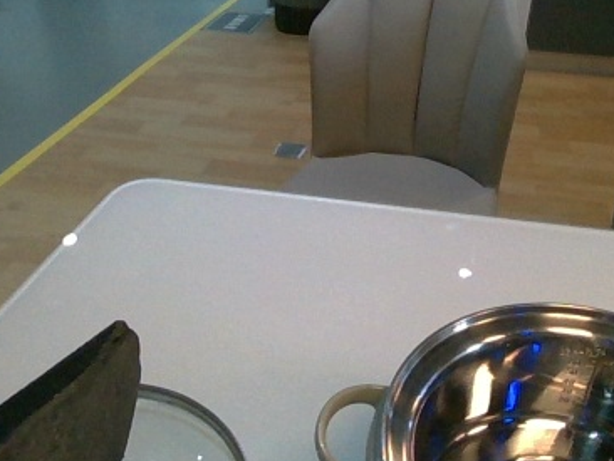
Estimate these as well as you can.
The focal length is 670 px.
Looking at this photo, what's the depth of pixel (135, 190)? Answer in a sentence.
The range from the camera to pixel (135, 190) is 87.4 cm.

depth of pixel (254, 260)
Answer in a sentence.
Pixel (254, 260) sits 74.2 cm from the camera.

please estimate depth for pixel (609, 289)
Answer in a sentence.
By my estimate, pixel (609, 289) is 68.8 cm from the camera.

